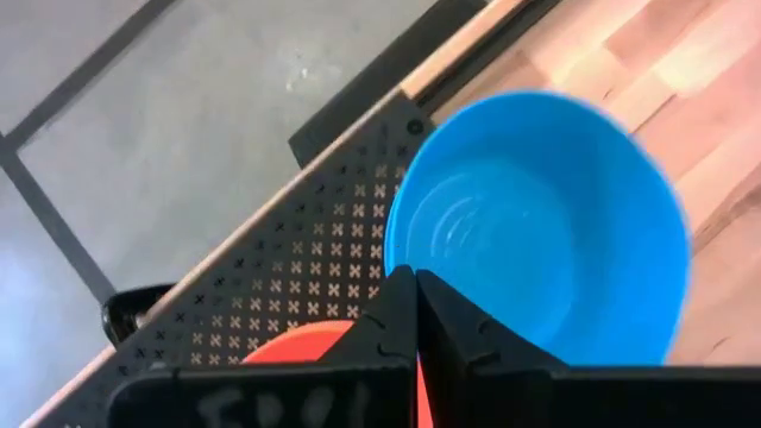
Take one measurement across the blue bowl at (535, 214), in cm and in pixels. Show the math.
Actual size ≈ 11.6 cm
Opposite edges: (417, 154), (685, 287)
Size in the image = sqrt((685 - 417)^2 + (287 - 154)^2) = 299 px
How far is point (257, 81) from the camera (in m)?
1.264
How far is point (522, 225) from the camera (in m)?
0.185
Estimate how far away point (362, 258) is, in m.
0.216
